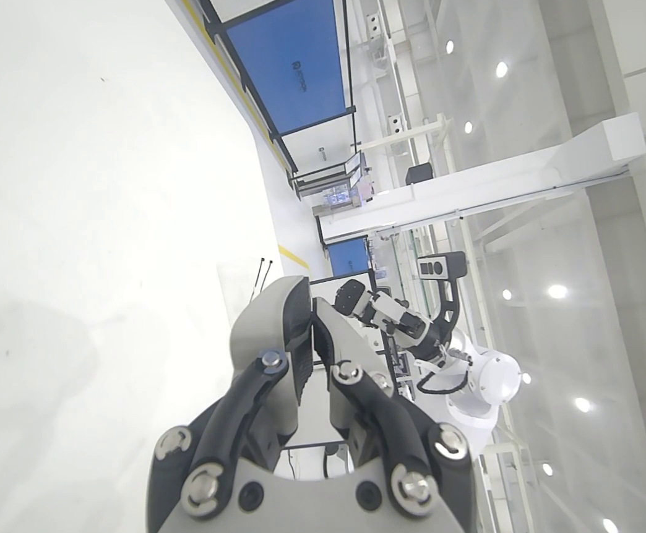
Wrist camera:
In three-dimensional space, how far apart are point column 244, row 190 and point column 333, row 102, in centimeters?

262 centimeters.

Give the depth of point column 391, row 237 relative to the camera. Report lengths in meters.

5.24 meters.

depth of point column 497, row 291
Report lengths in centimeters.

460 centimeters.

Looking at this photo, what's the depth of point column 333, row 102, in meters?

2.74 meters.

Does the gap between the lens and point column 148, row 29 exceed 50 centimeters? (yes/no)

No.

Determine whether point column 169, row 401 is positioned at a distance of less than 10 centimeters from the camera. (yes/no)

No.

